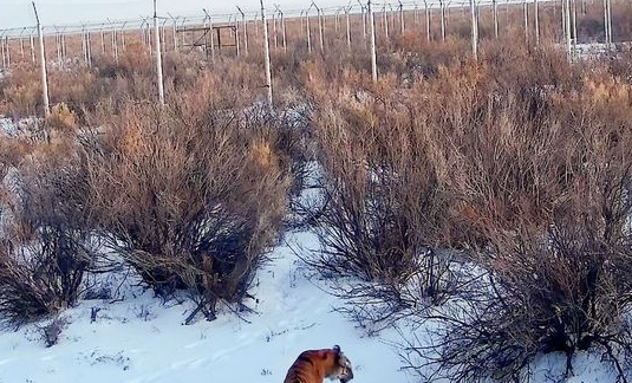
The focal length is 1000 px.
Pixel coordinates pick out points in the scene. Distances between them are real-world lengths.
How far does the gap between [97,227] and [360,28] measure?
39.7 metres

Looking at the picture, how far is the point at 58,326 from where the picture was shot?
9912 mm

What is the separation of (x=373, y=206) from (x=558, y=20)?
111ft

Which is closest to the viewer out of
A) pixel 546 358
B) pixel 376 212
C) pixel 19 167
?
pixel 546 358

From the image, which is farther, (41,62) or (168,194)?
(41,62)

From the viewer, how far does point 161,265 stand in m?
10.1

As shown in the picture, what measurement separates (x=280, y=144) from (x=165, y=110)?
1995mm

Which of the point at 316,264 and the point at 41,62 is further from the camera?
the point at 41,62

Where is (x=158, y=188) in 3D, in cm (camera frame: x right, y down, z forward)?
(-165, -3, 1047)

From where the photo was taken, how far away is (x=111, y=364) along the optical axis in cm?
914

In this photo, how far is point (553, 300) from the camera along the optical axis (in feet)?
23.8

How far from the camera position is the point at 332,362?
718 centimetres

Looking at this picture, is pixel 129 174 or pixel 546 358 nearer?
pixel 546 358

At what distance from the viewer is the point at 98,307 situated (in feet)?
34.1

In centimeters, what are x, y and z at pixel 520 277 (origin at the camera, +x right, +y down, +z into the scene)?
(148, 62, 727)

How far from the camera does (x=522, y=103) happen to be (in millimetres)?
13458

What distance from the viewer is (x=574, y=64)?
17504 millimetres

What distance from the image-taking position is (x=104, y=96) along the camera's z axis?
23.7 metres

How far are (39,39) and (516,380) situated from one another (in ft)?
53.4

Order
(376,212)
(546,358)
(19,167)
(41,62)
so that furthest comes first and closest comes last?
1. (41,62)
2. (19,167)
3. (376,212)
4. (546,358)

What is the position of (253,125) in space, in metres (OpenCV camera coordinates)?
(-0.87, -0.91, 13.94)

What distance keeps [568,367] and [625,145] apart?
4111mm

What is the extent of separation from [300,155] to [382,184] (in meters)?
4.31
